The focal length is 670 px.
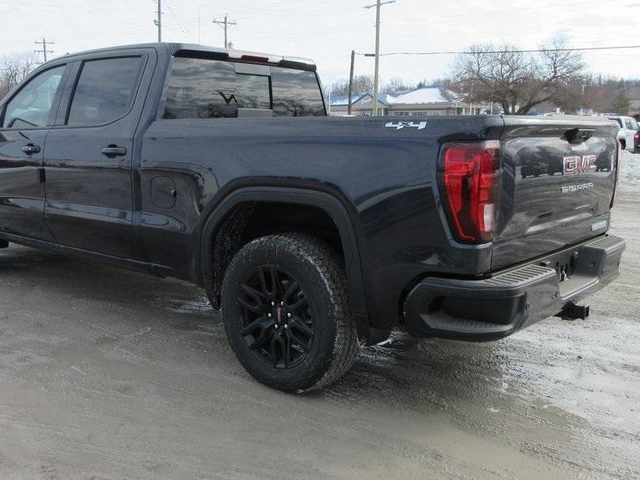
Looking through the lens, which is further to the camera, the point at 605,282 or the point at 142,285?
the point at 142,285

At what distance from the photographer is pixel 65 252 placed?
493cm

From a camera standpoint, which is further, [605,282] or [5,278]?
[5,278]

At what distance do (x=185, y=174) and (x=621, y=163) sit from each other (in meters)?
15.2

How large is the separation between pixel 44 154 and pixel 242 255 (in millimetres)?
2137

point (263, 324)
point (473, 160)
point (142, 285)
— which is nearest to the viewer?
point (473, 160)

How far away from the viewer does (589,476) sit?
2.92m

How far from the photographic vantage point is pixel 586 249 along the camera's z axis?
3784mm

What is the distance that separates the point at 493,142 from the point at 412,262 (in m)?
0.62

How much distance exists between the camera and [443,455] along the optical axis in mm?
3068

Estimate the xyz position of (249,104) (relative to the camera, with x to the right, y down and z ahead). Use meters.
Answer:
(-0.51, -0.97, 4.80)

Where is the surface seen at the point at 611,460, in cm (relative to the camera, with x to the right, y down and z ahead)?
(127, 97, 307)

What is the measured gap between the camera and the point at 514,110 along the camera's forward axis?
181 ft

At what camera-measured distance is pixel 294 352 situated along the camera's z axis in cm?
358

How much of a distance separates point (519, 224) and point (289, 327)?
1258 mm

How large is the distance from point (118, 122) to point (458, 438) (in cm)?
285

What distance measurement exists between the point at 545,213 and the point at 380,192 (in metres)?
0.87

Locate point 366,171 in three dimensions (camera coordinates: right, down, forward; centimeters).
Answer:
(22, -32, 315)

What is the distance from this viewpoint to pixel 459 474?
291 cm

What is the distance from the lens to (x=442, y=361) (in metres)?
4.21

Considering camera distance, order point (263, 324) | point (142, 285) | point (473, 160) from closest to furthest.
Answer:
1. point (473, 160)
2. point (263, 324)
3. point (142, 285)

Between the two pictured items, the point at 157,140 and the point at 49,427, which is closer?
the point at 49,427

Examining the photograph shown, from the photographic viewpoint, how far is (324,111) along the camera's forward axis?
5641mm
